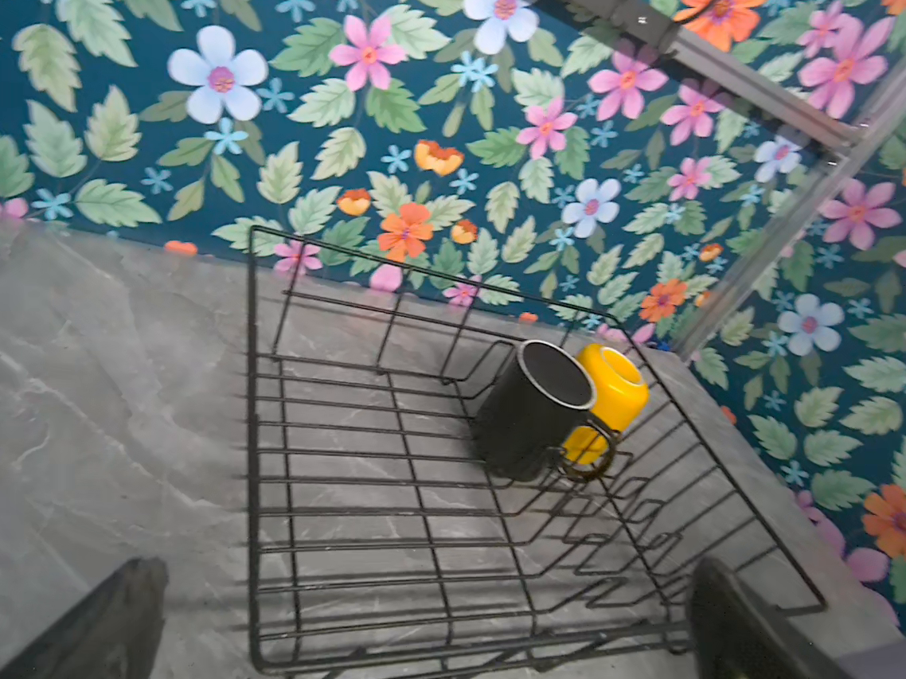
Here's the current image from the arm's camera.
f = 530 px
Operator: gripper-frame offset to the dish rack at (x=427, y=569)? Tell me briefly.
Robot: Move 0.2 inches right, 11.4 inches down and 8.8 inches forward.
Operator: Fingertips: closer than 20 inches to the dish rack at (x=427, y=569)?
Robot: yep
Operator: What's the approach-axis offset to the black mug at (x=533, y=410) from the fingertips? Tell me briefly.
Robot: 11.9 inches forward.
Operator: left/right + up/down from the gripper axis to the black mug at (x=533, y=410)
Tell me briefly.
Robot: Move 3.8 inches right and 8.2 inches down.
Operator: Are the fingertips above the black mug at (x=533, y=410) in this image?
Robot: Nope.
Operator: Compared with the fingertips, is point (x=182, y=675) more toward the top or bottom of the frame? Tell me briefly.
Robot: Point (x=182, y=675) is closer to the bottom edge than the fingertips.
